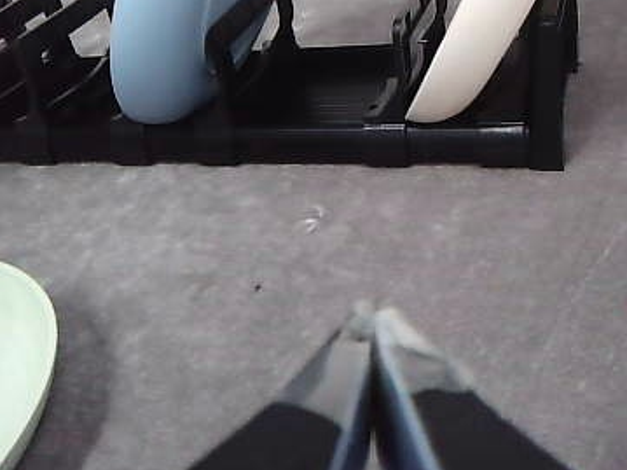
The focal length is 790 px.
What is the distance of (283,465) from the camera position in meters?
0.084

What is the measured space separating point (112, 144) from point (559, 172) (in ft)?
0.829

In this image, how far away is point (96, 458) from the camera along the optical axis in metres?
0.293

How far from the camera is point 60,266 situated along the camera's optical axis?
39.7 centimetres

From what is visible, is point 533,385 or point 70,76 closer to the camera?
point 533,385

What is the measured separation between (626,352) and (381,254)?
11.4 cm

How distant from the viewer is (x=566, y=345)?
0.928 feet

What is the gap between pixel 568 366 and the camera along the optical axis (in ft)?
0.903

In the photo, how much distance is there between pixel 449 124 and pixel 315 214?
0.262 ft

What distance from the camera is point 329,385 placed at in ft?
0.336

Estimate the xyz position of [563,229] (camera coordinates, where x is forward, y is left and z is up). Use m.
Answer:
(0.334, -0.108, 0.002)

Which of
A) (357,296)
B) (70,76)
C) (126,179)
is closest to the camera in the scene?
(357,296)

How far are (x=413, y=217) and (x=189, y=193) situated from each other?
12.8 cm

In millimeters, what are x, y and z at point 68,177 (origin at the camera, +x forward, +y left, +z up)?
(469, 141, 34)

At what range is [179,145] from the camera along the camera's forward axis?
44.7 cm

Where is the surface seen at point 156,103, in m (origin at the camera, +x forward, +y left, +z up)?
(0.407, 0.080, 0.067)

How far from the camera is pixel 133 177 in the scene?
45.3 centimetres

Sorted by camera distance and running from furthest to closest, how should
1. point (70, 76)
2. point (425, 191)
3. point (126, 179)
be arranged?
point (70, 76) > point (126, 179) > point (425, 191)

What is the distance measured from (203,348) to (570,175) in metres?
0.184

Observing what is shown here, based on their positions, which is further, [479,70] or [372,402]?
[479,70]

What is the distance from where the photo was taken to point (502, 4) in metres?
0.298

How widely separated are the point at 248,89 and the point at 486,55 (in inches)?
6.95
